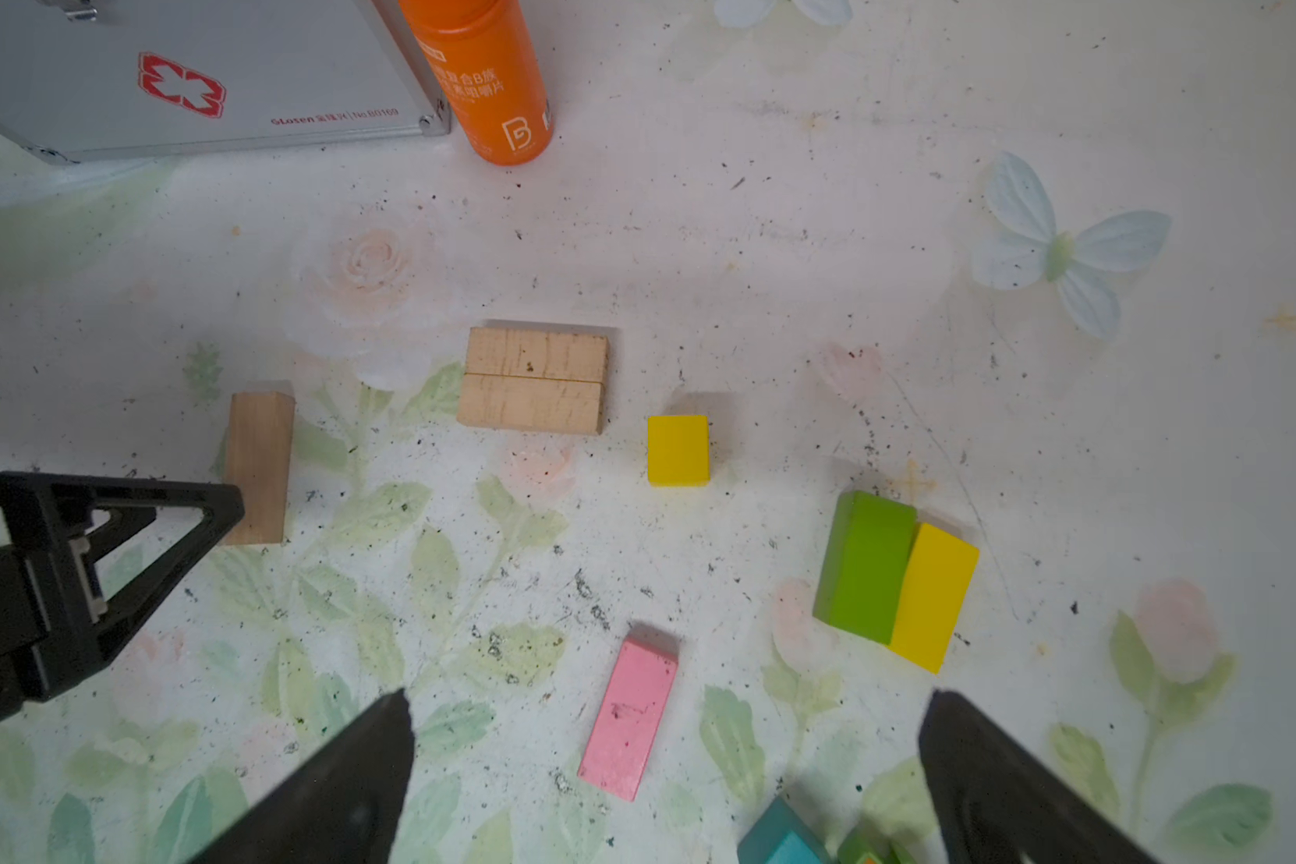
Prompt: What's the grasp width for the yellow cube seen at (674, 433)? Measure in cm. Reply in plain English.
Response: To grasp the yellow cube seen at (674, 433), the gripper must open about 2.9 centimeters.

Prompt: the pink plank seen at (617, 752) how wide
Measure in cm. Reply in plain English.
Response: The breadth of the pink plank seen at (617, 752) is about 2.7 centimeters.

